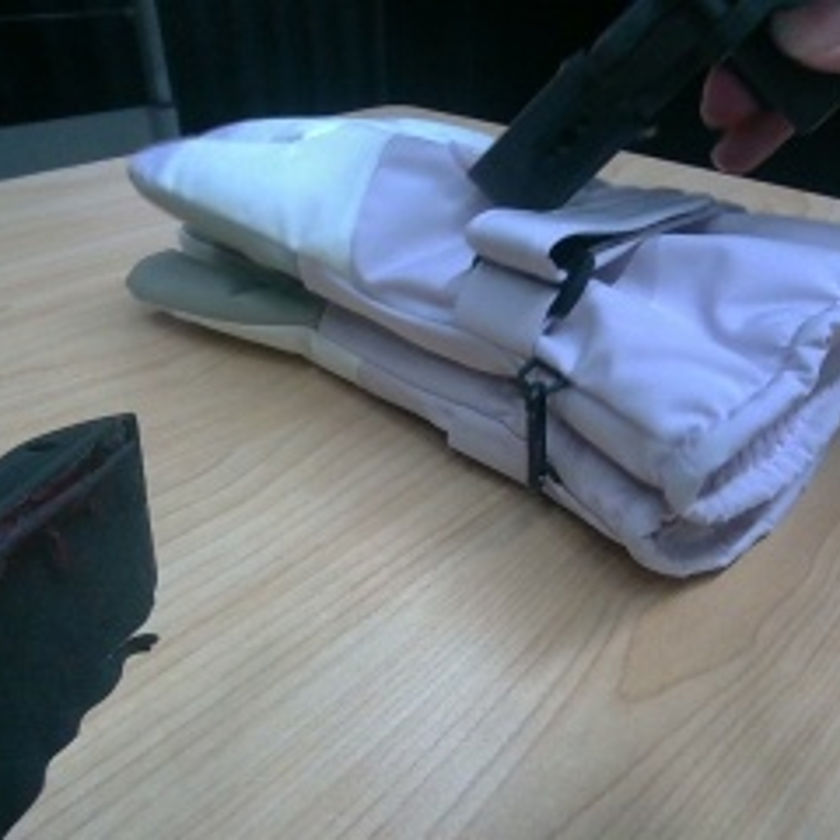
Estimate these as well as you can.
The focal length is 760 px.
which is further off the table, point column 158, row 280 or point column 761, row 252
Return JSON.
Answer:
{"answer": "point column 761, row 252"}
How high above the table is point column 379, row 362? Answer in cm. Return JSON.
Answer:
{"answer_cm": 1.9}
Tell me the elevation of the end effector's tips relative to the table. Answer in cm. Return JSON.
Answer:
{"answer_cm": 6.3}
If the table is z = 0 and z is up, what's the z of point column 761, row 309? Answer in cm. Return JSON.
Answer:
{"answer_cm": 6.0}
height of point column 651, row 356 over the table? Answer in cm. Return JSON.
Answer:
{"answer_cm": 5.3}
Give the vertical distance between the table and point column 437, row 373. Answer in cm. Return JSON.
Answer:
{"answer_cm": 2.4}
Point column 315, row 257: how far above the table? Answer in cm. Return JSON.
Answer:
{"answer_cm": 5.2}
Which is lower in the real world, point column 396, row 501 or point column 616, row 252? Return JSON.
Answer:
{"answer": "point column 396, row 501"}
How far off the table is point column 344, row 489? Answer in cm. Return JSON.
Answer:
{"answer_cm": 0.0}
